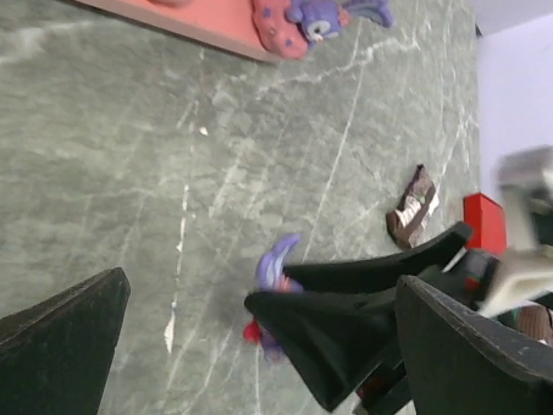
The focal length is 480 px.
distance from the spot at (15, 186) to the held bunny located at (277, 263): 16 centimeters
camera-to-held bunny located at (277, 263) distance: 31 centimeters
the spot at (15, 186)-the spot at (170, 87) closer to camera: The spot at (15, 186)
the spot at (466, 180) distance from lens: 74 centimeters
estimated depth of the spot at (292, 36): 34 centimeters
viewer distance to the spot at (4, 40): 24 centimeters
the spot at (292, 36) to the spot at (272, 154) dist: 10 centimeters
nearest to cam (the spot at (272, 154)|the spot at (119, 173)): The spot at (119, 173)
